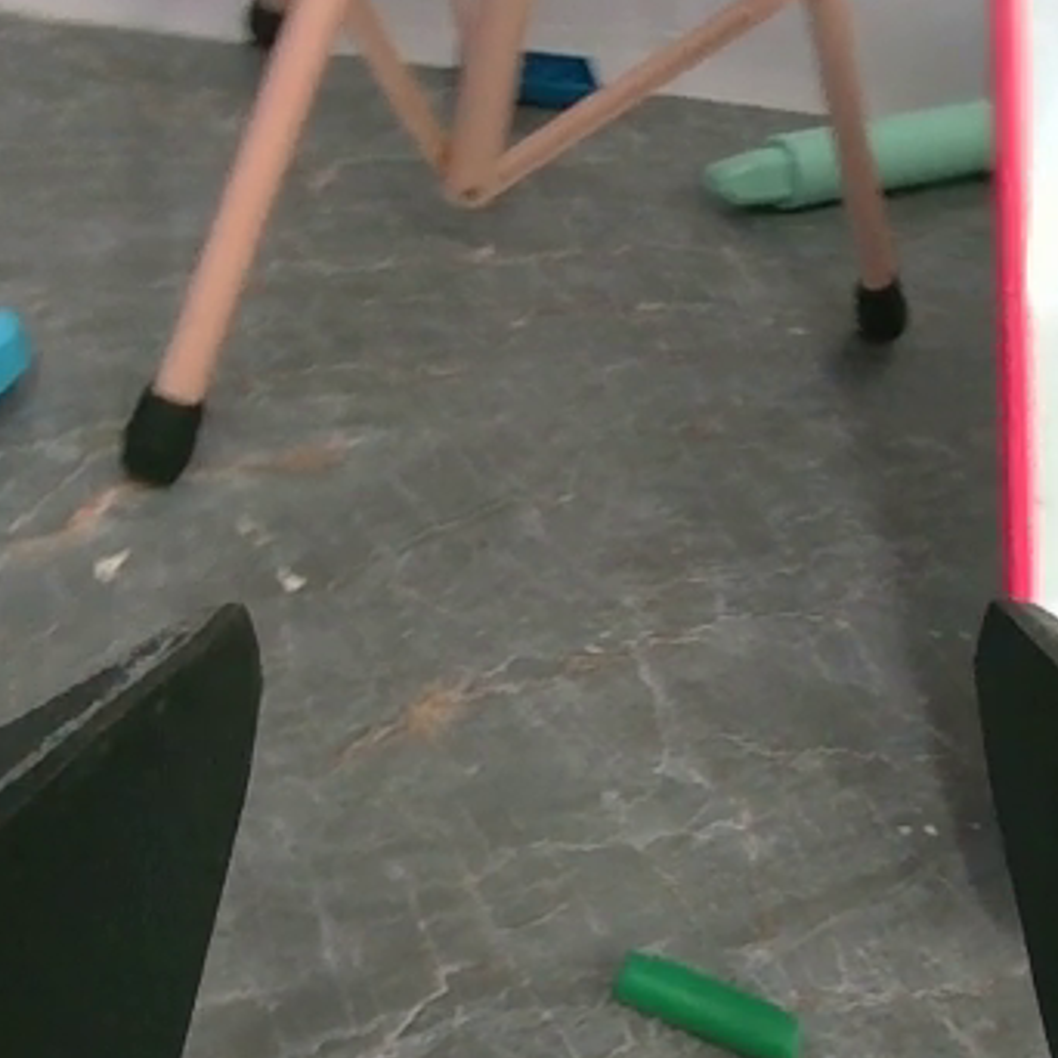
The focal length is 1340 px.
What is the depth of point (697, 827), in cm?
34.1
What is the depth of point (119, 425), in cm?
40.0
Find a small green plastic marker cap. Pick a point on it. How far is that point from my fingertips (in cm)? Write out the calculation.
Where the fingertips would meet: pixel (616, 638), depth ≈ 14.9 cm
Small green plastic marker cap: pixel (691, 1000), depth ≈ 29.5 cm
Forward = object depth - fingertip depth = 29.5 - 14.9 = 14.6 cm
Right of the fingertips ≈ 1.5 cm
Down from the fingertips ≈ 9.8 cm
Straight-line distance = √(forward² + right² + down²) = √(14.6² + 1.5² + 9.8²) = 17.6 cm
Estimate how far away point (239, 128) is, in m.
0.539
